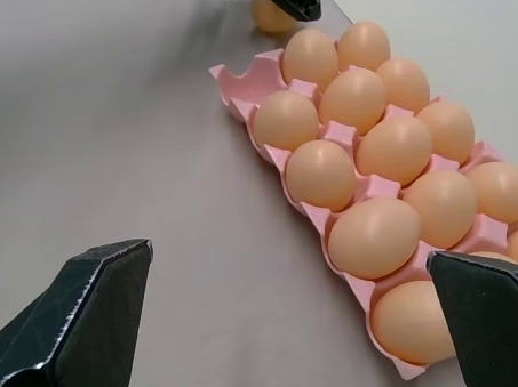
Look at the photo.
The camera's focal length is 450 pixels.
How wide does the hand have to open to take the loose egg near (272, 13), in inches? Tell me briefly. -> The loose egg near (272, 13) is approximately 0.9 in in width.
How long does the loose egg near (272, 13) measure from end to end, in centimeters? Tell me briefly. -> The longest side of the loose egg near (272, 13) is approximately 3.6 cm.
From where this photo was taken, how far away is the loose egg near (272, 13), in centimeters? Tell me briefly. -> The estimated depth of the loose egg near (272, 13) from the camera is 36.9 cm.
